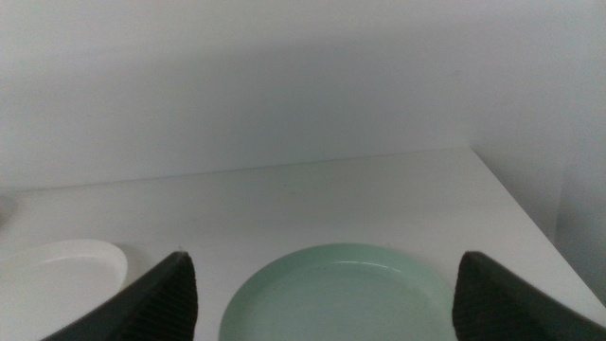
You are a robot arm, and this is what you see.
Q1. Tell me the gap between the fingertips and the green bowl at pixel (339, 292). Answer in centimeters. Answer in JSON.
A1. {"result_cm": 27.4}

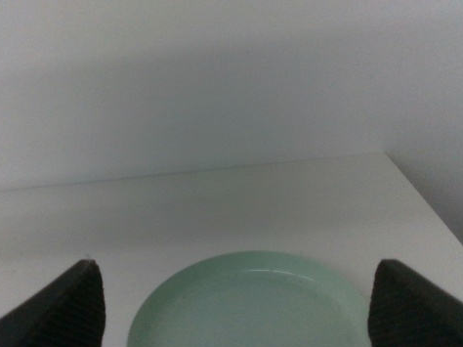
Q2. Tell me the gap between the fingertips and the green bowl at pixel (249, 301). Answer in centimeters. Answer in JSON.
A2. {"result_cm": 27.4}

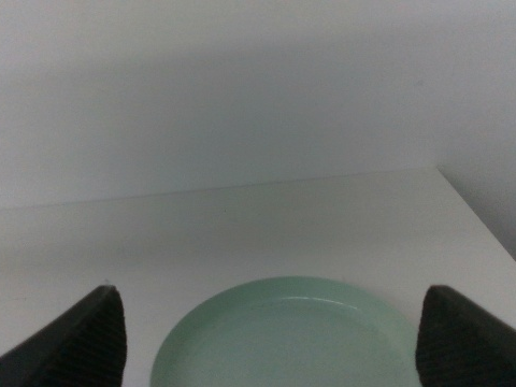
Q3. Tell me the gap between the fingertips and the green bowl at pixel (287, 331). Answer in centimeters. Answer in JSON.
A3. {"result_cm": 27.5}

